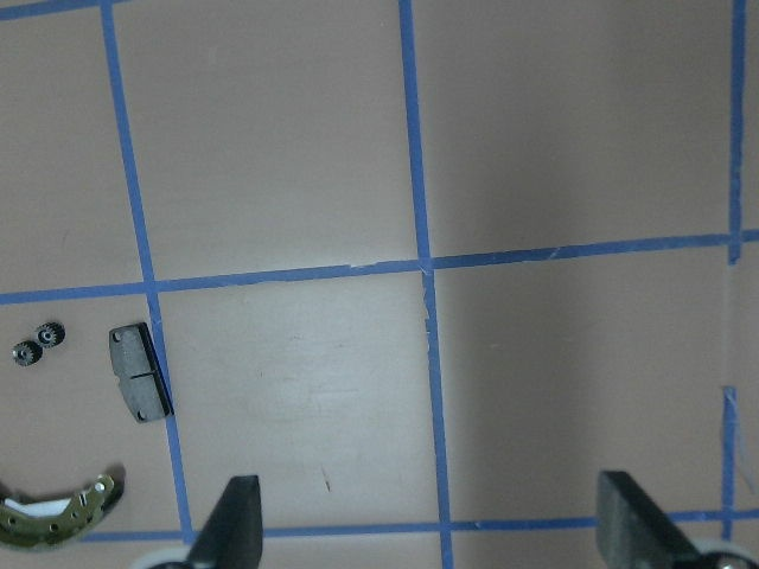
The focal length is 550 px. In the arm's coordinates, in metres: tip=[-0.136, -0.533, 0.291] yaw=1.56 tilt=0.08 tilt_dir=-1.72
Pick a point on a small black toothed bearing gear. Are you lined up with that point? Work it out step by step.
Small black toothed bearing gear: at (51, 332)
Spot straight below the gripper: (429, 317)
Offset right in the image: about -0.330 m
Offset up in the image: about -0.008 m
Image right, in the arm's axes = (cos(yaw), sin(yaw)) = (cos(1.56), sin(1.56)) = (0.011, 1.000)
Image up, in the arm's axes = (-sin(yaw), cos(yaw)) = (-1.000, 0.011)
Move = offset right * image right + offset up * image up = -0.330 * (0.011, 1.000) + (-0.008) * (-1.000, 0.011) = (0.004, -0.330) m
New position = tip + move = (-0.136, -0.533) + (0.004, -0.330) = (-0.132, -0.863) m
Distance to move = sqrt(0.004^2 + (-0.330)^2) = 0.330 m
Lined up (within 0.02 m)? 0.330 >= 0.02, so no
